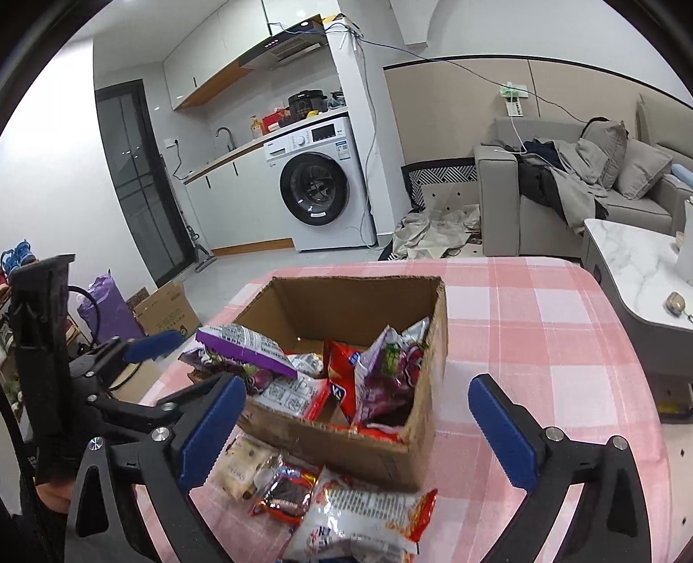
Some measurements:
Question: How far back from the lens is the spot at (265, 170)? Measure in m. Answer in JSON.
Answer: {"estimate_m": 2.1}

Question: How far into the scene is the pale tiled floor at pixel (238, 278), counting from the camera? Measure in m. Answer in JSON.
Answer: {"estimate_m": 2.2}

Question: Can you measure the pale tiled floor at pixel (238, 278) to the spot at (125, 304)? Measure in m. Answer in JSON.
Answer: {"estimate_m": 1.1}

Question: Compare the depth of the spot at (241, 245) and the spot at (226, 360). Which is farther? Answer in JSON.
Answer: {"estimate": "spot at (241, 245)"}

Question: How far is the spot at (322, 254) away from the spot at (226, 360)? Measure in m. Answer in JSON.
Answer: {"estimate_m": 2.1}

